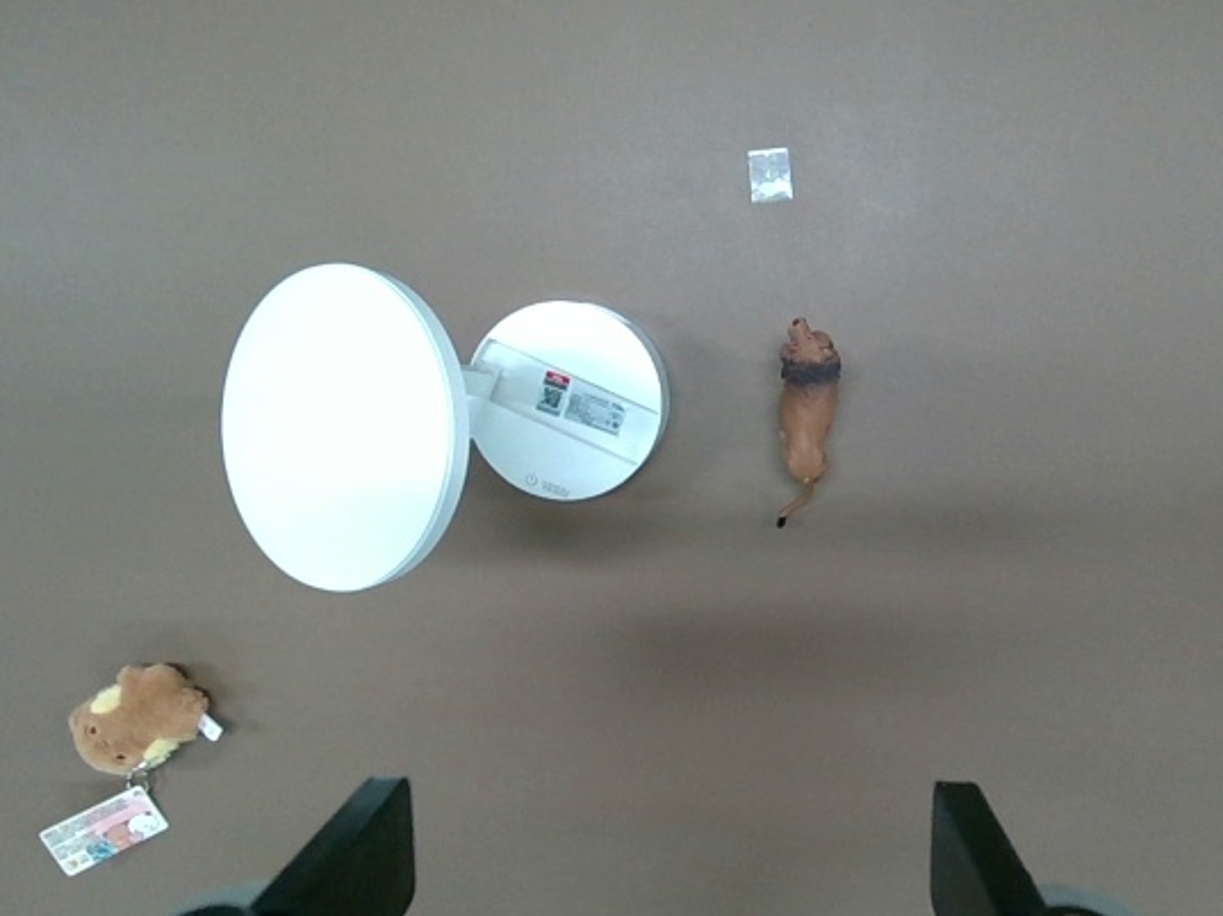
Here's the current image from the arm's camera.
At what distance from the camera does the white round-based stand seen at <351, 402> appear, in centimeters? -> 31.4cm.
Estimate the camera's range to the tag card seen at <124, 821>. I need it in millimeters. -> 611mm.
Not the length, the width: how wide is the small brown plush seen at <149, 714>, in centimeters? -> 8.1cm.
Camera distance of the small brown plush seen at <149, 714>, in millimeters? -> 573mm.
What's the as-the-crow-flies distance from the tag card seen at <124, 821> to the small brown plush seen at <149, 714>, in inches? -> 4.0in.
